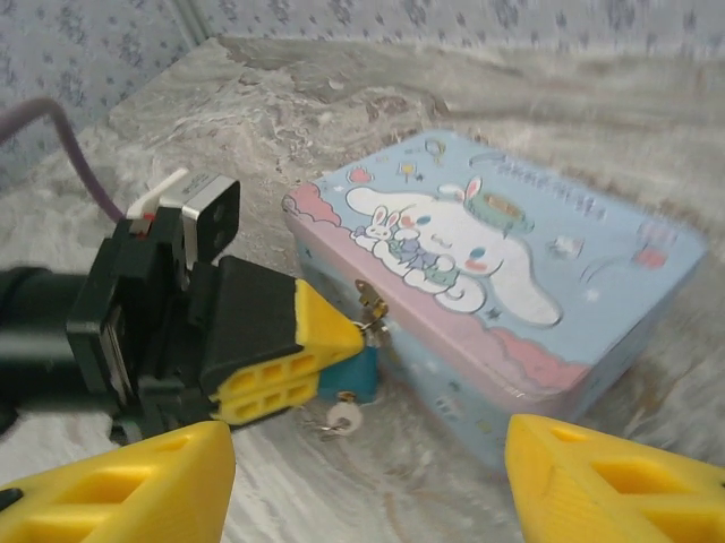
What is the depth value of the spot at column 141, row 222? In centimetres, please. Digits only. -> 17.0
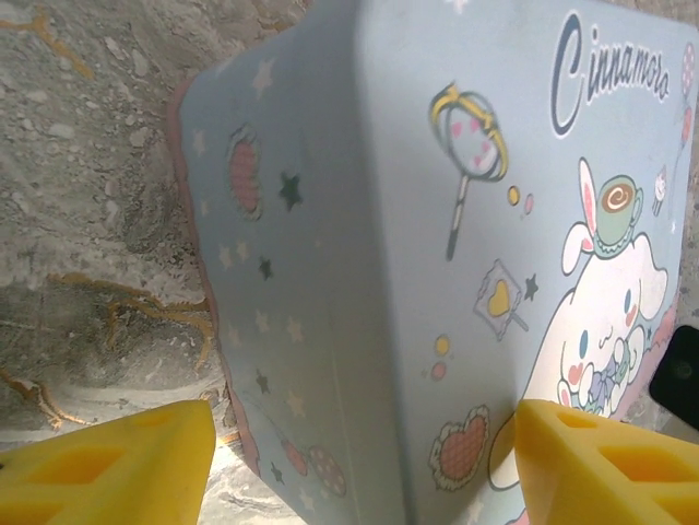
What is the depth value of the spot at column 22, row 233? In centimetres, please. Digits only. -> 9.0
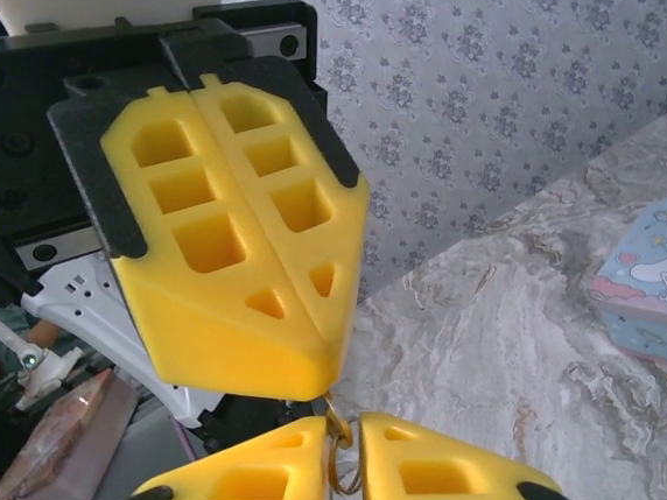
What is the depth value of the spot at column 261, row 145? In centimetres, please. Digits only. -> 9.2
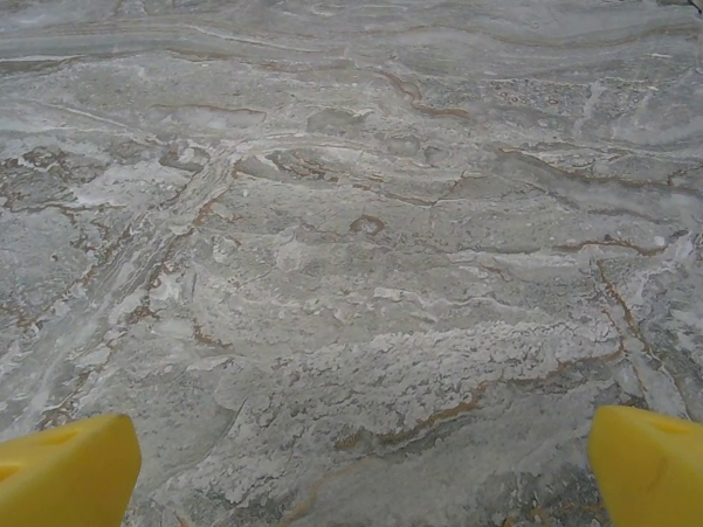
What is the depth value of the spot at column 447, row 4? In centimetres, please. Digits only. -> 32.6
